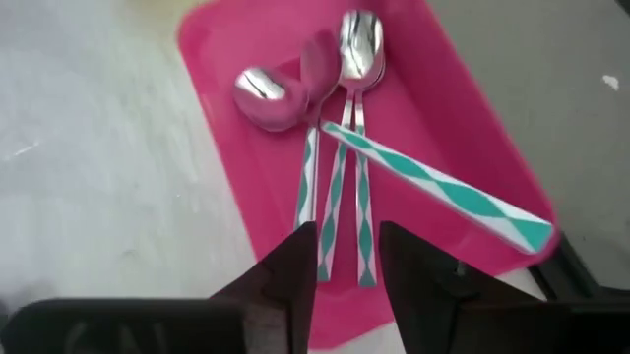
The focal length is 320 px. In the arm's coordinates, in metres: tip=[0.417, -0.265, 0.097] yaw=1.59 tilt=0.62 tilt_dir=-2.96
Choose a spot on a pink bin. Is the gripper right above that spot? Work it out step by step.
Pink bin: at (464, 128)
Where the gripper would land: (350, 245)
Gap right in the picture ≈ 0.062 m
Gap up in the picture ≈ 0.060 m
Picture right, in the arm's axes = (cos(yaw), sin(yaw)) = (cos(1.59), sin(1.59)) = (-0.019, 1.000)
Picture up, in the arm's axes = (-sin(yaw), cos(yaw)) = (-1.000, -0.019)
Move = gap right × picture right + gap up × picture up = 0.062 × (-0.019, 1.000) + 0.060 × (-1.000, -0.019) = (-0.061, 0.061) m
Target = tip + move = (0.417, -0.265) + (-0.061, 0.061) = (0.356, -0.204) m
Length of the move = √((-0.061)² + 0.061²) = 0.086 m
Lined up (within 0.02 m)? 0.086 ≥ 0.02, so no
